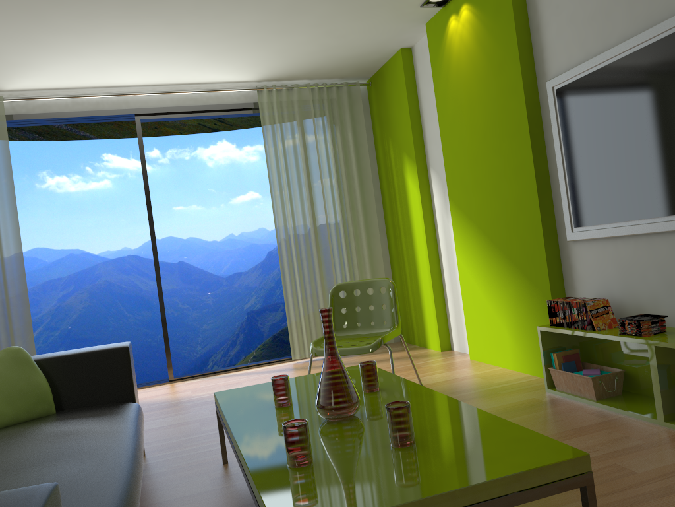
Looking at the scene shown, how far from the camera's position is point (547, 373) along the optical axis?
334cm

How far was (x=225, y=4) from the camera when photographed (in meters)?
3.79

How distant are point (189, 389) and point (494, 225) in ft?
9.07

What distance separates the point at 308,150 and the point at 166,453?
10.6 feet

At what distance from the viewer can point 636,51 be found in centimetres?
277

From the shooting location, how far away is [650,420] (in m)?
2.64

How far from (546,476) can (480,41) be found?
3.14 meters

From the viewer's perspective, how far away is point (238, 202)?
1157cm

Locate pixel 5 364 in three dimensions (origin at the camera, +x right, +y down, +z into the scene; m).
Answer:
(-1.52, 0.51, 2.67)

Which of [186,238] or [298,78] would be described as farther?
[186,238]

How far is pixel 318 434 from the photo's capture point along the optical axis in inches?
76.9

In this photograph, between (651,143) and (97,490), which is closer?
(97,490)

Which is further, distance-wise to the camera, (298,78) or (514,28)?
(298,78)

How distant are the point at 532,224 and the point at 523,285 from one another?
16.4 inches

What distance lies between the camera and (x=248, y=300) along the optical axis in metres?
11.5

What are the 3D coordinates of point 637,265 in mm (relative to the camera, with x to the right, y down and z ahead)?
(1522, 58, 2963)

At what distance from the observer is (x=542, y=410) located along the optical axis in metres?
3.03

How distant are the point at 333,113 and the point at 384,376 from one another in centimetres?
354

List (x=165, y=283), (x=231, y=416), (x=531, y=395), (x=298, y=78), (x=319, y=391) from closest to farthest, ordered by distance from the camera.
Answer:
(x=319, y=391), (x=231, y=416), (x=531, y=395), (x=298, y=78), (x=165, y=283)

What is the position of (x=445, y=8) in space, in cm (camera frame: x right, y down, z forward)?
(78, -178, 425)

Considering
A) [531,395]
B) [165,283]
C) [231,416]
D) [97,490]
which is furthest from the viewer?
[165,283]

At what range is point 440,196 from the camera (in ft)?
16.1

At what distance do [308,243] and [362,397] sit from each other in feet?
10.7
